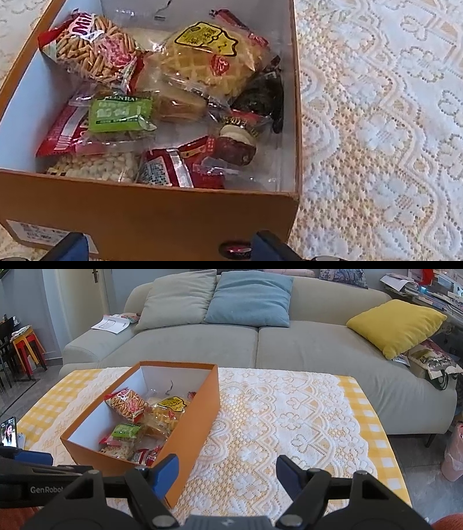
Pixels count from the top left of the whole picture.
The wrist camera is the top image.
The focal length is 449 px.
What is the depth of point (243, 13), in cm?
47.8
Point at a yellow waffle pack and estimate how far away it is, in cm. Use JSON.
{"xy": [214, 57], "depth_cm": 38.3}
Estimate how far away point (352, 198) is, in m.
0.357
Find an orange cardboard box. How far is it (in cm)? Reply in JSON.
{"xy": [141, 220], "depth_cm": 27.5}
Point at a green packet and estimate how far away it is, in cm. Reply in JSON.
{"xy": [119, 112], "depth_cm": 34.8}
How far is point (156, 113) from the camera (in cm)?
40.4
